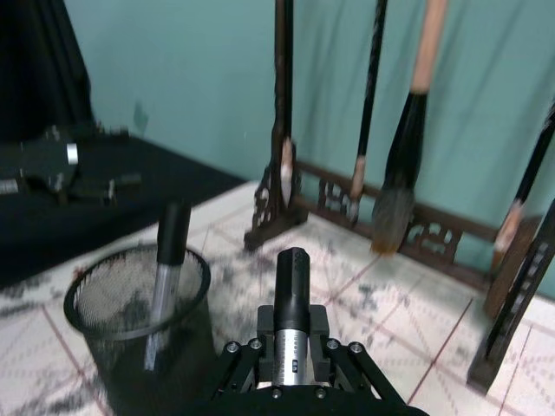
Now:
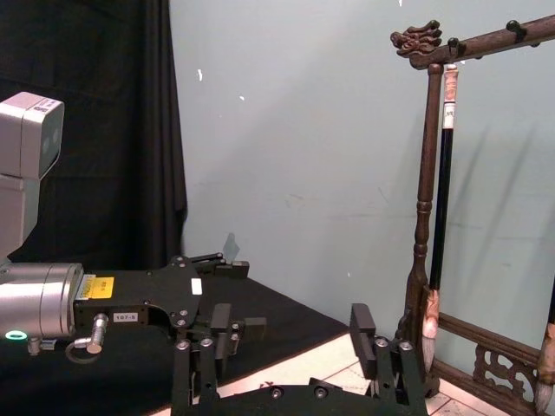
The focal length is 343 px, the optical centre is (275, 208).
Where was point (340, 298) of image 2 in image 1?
[240, 155]
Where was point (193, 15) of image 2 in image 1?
out of view
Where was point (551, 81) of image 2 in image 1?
out of view
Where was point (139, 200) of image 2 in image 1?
[27, 70]
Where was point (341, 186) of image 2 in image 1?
[230, 44]
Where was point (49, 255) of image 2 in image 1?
out of view
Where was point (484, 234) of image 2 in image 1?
[346, 86]
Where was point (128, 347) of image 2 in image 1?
[40, 216]
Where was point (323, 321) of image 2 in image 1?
[225, 177]
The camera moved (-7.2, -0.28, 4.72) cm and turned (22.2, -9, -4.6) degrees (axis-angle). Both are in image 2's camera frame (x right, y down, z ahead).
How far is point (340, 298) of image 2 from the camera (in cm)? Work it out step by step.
In image 1: (240, 155)
Lens distortion: small
Corrected for the turn = (240, 155) rotated by (-22.2, 9, 4.6) degrees = (293, 289)
Disparity in x = 293 − 340 = -47 px
Pixels from centre = 293 − 275 = 18 px
Depth = (focal length × move right − pixels from centre × move ahead) / disparity = (343 × (-7.2) − 18 × 4.72) / (-47) = (-2469.6 − 84.96) / (-47) = -2554.56 / (-47) = 54.4 cm
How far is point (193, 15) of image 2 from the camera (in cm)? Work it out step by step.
In image 1: out of view, so can't triangulate
Estimated depth ≈ 83.6 cm
